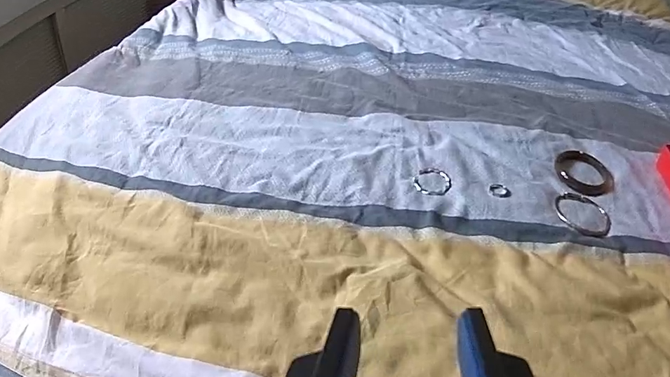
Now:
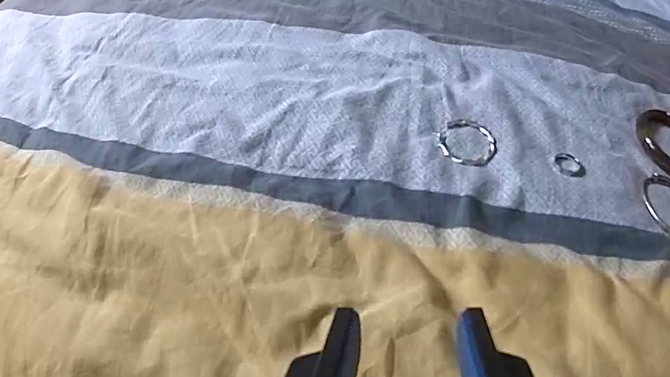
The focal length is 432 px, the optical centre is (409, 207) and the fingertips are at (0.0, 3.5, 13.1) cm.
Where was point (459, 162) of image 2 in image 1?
[427, 193]
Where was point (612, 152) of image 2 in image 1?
[533, 181]
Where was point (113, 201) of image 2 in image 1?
[207, 220]
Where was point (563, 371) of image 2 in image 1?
[493, 301]
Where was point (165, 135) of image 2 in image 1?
[237, 182]
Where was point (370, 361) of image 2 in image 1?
[376, 294]
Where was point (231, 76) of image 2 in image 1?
[275, 146]
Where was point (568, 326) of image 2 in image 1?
[497, 278]
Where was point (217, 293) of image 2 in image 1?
[285, 266]
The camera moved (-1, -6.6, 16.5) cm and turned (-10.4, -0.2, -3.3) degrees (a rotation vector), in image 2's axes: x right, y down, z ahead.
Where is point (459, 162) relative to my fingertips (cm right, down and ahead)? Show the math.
Match in image 1: (427, 193)
Lens distortion: small
Corrected for the turn = (427, 193) rotated by (10.4, 0.2, 3.3) degrees = (432, 114)
Disparity in y = 114 - 162 = -48 px
Pixels from centre = 114 - 207 = -93 px
Depth = (focal length * move down - pixels from centre * move ahead) / disparity = (432 * (-6.6) - (-93) * 16.5) / (-48) = (-2851.2 - (-1534.5)) / (-48) = -1316.7 / (-48) = 27.4 cm
Right of the camera = (x - centre x) * depth / focal length = (459 - 409) * 27.4 / 432 = 3.2 cm
Down from the camera = (y - centre y) * depth / focal length = (162 - 207) * 27.4 / 432 = -2.9 cm
Offset = (right, down, depth) - fingertips = (3.2, -2.9, 27.4) - (0.0, 3.5, 13.1) = (3.2, -6.4, 14.3) cm
Is that point where the fingertips would close? no
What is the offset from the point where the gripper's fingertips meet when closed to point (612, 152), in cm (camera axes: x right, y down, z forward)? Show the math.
Match in image 1: (533, 181)
Lens distortion: too large to triangulate
Depth ~ 31.1 cm
Right of the camera ~ 16.0 cm
Down from the camera ~ -4.3 cm
Offset = (right, down, depth) - fingertips = (16.0, -4.3, 31.1) - (0.0, 3.5, 13.1) = (16.0, -7.8, 18.0) cm
Is that point where the fingertips would close? no
